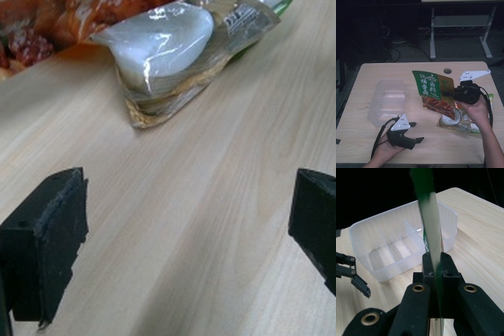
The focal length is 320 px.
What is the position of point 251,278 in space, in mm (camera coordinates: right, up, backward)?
(42, -57, -162)

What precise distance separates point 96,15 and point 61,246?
0.547 ft

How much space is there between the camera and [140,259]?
16.4cm

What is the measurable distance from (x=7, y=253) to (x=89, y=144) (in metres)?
0.144

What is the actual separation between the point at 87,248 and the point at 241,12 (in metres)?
0.201

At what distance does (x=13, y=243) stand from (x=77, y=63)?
8.55 inches

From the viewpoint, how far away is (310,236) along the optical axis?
0.300 ft

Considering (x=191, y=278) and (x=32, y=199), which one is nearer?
(x=32, y=199)

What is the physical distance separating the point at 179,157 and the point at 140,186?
0.111 ft

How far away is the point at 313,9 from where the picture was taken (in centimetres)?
33.5

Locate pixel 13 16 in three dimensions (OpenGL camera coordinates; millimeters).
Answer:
(-85, 83, -171)

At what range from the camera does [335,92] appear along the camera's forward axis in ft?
0.837

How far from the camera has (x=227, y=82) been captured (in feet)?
0.830

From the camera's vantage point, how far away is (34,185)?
185mm

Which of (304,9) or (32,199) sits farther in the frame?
(304,9)

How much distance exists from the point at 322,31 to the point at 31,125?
0.927 ft

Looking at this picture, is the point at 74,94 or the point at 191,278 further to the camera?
the point at 74,94

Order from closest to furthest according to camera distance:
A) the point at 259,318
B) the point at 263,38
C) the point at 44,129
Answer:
the point at 259,318
the point at 44,129
the point at 263,38

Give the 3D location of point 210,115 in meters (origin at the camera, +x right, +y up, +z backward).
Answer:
(0.030, 0.038, -0.230)

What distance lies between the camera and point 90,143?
0.207 metres

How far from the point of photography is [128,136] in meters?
0.212

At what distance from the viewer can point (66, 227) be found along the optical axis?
81 millimetres

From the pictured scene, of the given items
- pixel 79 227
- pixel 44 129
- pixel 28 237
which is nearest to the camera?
pixel 28 237
